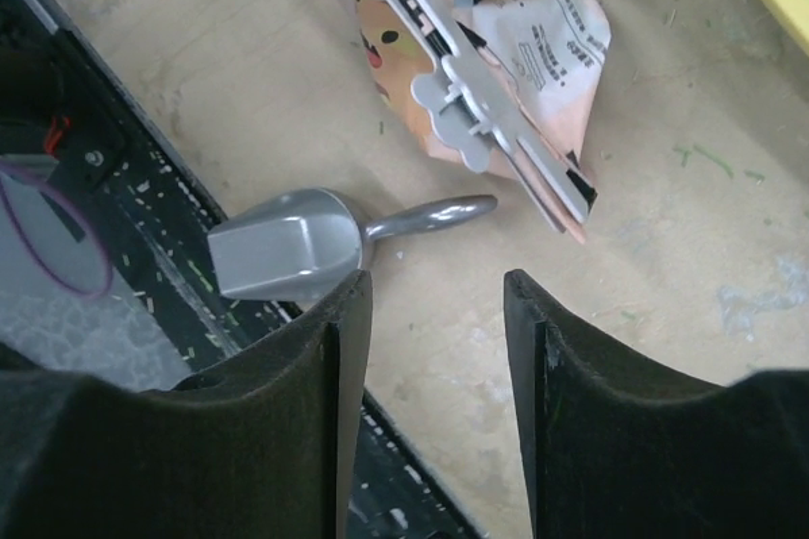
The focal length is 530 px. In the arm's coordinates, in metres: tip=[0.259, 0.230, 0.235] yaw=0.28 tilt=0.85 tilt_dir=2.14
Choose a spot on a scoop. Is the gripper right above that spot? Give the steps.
Scoop: pixel (292, 247)
Where the gripper would land: (541, 216)
Offset right in the picture ≈ -0.193 m
Offset up in the picture ≈ -0.029 m
Picture right, in the arm's axes = (cos(yaw), sin(yaw)) = (cos(0.28), sin(0.28)) = (0.961, 0.276)
Picture up, in the arm's axes = (-sin(yaw), cos(yaw)) = (-0.276, 0.961)
Move = offset right · picture right + offset up · picture up = -0.193 · (0.961, 0.276) + (-0.029) · (-0.276, 0.961) = (-0.177, -0.081) m
Goal = tip + move = (0.259, 0.230) + (-0.177, -0.081) = (0.082, 0.149) m
Length of the move = √((-0.177)² + (-0.081)²) = 0.195 m
Lined up (within 0.02 m)? 0.195 ≥ 0.02, so no
